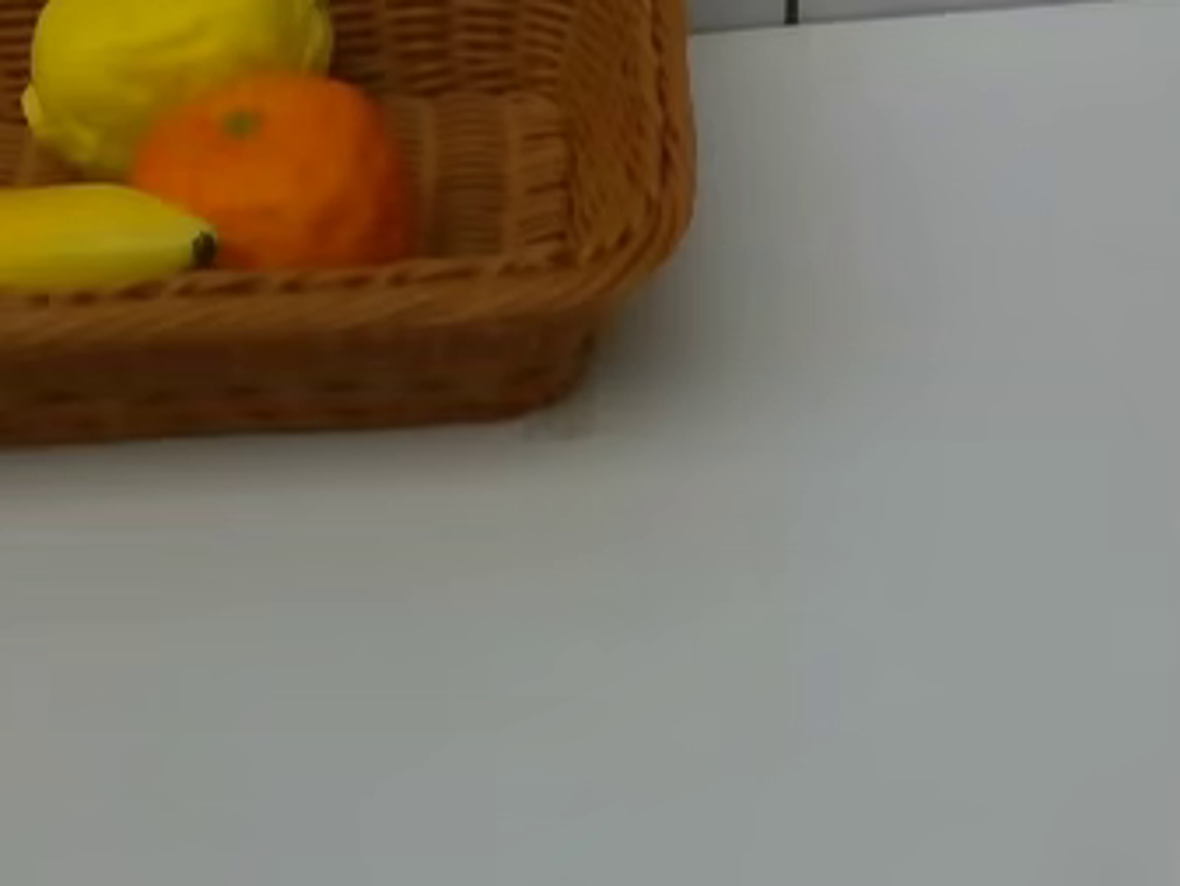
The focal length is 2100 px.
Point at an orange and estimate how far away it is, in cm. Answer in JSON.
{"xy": [292, 162], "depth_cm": 53.1}
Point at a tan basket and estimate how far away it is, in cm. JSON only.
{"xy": [509, 5], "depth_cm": 63.3}
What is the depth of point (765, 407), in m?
0.556
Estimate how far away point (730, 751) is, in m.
0.479
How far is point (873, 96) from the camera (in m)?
0.646
